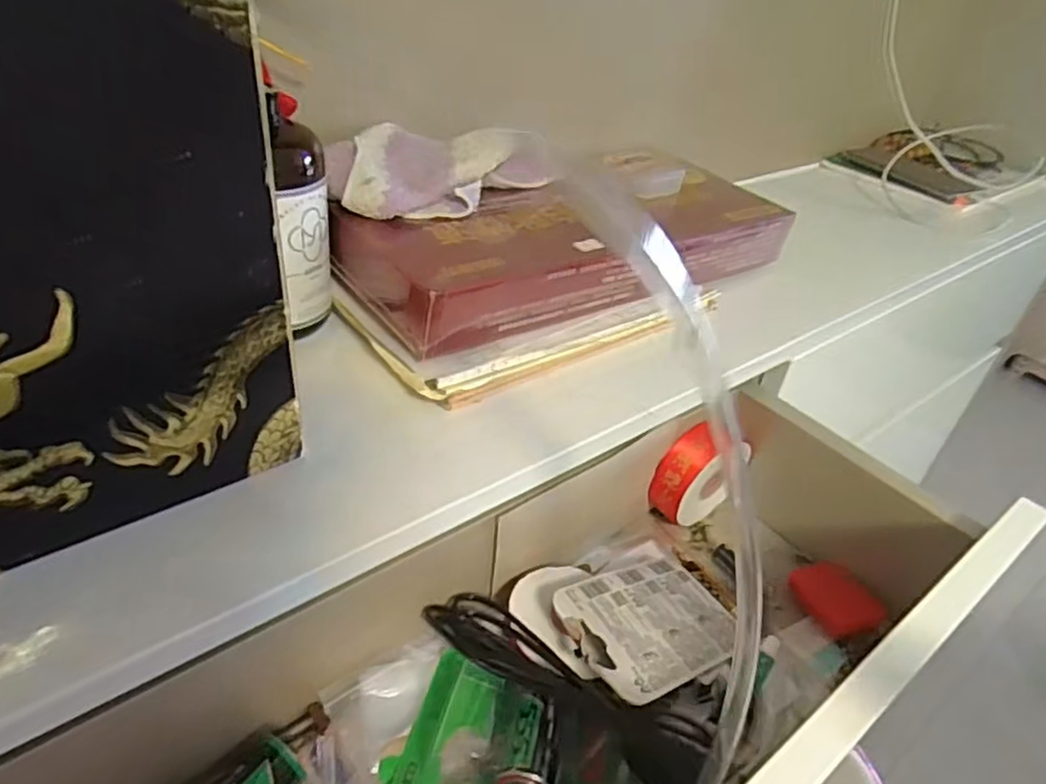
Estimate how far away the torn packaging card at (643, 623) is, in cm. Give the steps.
Endpoints: (588, 663), (712, 595)
Physical size ≈ 8.6 cm
Size in the image = sqrt((712 - 588)^2 + (663 - 595)^2) = 141 px
Focal length ≈ 670 px
Distance = focal length * physical size / size in the image = 670 * 8.6 / 141 = 40.9 cm
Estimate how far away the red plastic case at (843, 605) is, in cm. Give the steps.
Endpoints: (802, 564), (869, 631)
Physical size ≈ 6.5 cm
Size in the image = sqrt((869 - 802)^2 + (631 - 564)^2) = 95 px
Distance = focal length * physical size / size in the image = 670 * 6.5 / 95 = 45.8 cm
